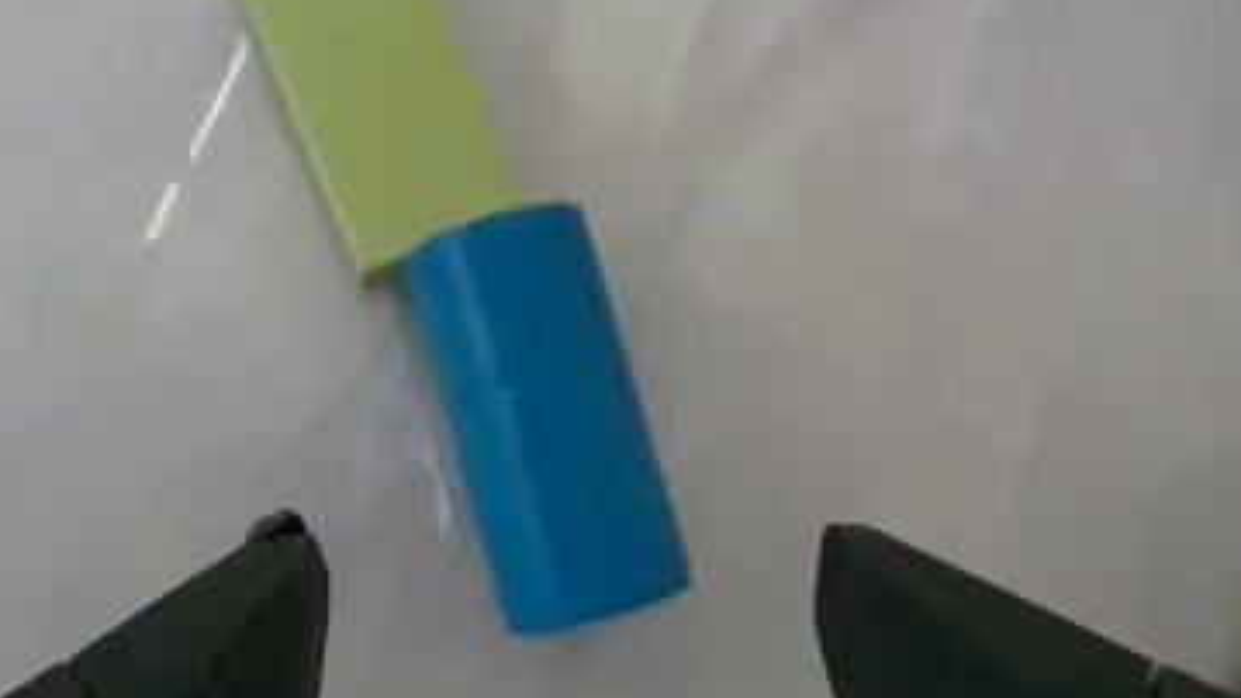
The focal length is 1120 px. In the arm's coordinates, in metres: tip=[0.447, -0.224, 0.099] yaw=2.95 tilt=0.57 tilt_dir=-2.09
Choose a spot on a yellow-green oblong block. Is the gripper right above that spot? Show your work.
Yellow-green oblong block: pixel (364, 81)
Spot straight below the gripper: (438, 575)
Gap right in the image ≈ -0.016 m
Gap up in the image ≈ 0.079 m
Image right, in the arm's axes = (cos(yaw), sin(yaw)) = (cos(2.95), sin(2.95)) = (-0.982, 0.190)
Image up, in the arm's axes = (-sin(yaw), cos(yaw)) = (-0.190, -0.982)
Move = gap right × image right + gap up × image up = -0.016 × (-0.982, 0.190) + 0.079 × (-0.190, -0.982) = (0.001, -0.081) m
Goal = tip + move = (0.447, -0.224) + (0.001, -0.081) = (0.448, -0.305) m
Distance to move = √(0.001² + (-0.081)²) = 0.081 m
Lined up (within 0.02 m)? 0.081 ≥ 0.02, so no
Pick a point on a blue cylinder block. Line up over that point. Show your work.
Blue cylinder block: pixel (544, 416)
Spot straight below the gripper: (438, 575)
Gap right in the image ≈ 0.011 m
Gap up in the image ≈ 0.023 m
Image right, in the arm's axes = (cos(yaw), sin(yaw)) = (cos(2.95), sin(2.95)) = (-0.982, 0.190)
Image up, in the arm's axes = (-sin(yaw), cos(yaw)) = (-0.190, -0.982)
Move = gap right × image right + gap up × image up = 0.011 × (-0.982, 0.190) + 0.023 × (-0.190, -0.982) = (-0.015, -0.020) m
Goal = tip + move = (0.447, -0.224) + (-0.015, -0.020) = (0.432, -0.244) m
Distance to move = √((-0.015)² + (-0.020)²) = 0.025 m
Lined up before the move (within 0.02 m)? 0.025 ≥ 0.02, so no
